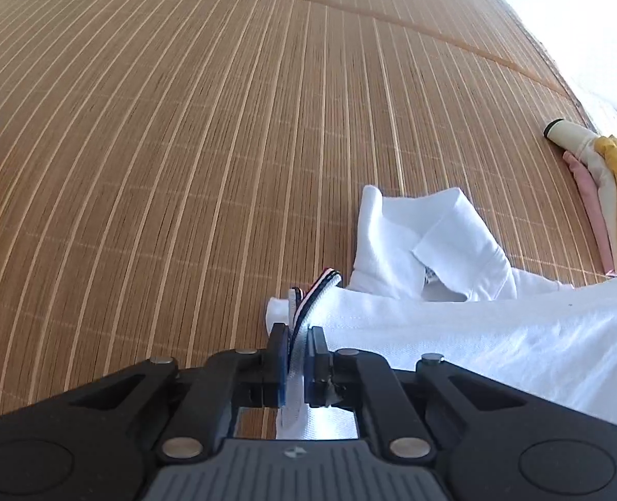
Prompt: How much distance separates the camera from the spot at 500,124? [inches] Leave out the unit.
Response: 19.0

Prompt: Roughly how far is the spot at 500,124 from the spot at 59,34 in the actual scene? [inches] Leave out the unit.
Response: 25.5

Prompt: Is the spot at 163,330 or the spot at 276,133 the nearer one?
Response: spot at 163,330

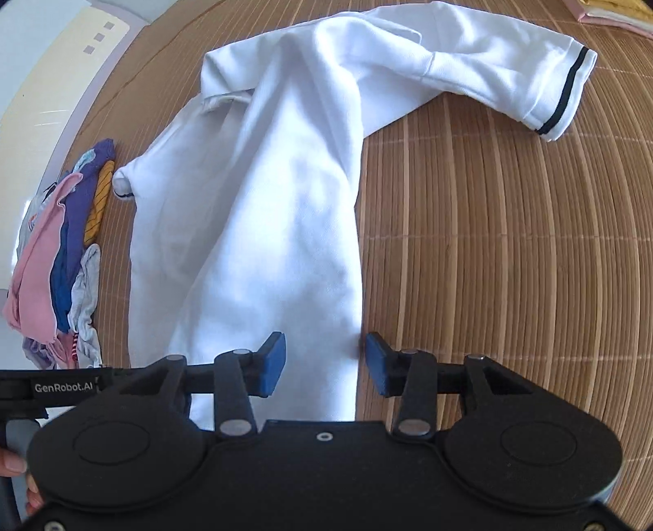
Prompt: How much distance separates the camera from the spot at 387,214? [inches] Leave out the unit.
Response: 6.5

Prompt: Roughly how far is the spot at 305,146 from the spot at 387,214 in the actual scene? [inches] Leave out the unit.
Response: 2.4

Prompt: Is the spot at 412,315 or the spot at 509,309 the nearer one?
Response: spot at 509,309

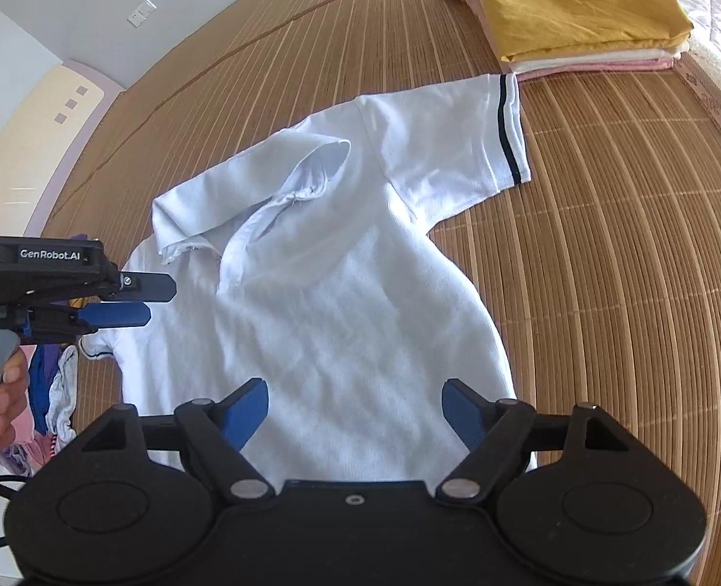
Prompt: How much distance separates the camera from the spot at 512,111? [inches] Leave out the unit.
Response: 7.9

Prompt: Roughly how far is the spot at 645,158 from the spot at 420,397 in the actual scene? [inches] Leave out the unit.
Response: 7.8

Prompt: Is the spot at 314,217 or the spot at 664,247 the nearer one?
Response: spot at 664,247

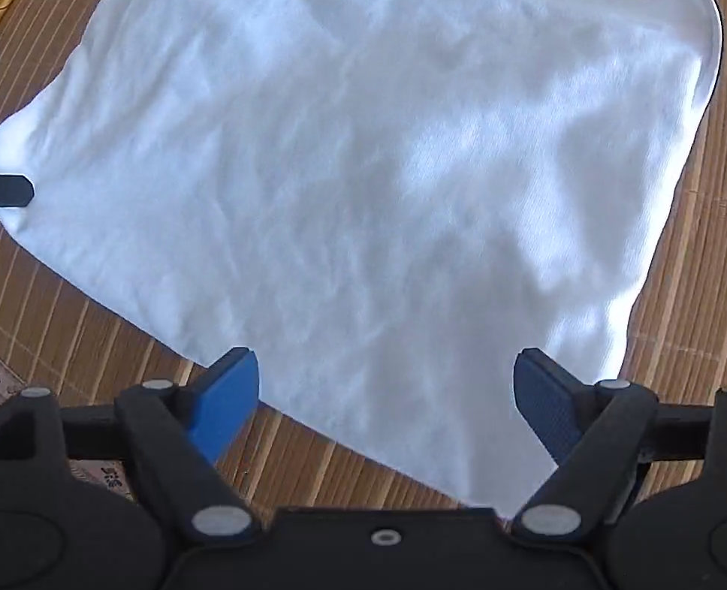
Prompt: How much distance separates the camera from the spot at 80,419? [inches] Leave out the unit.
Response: 3.4

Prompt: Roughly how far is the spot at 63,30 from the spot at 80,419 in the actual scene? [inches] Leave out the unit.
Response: 14.4

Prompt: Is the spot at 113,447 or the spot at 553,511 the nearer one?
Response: spot at 553,511

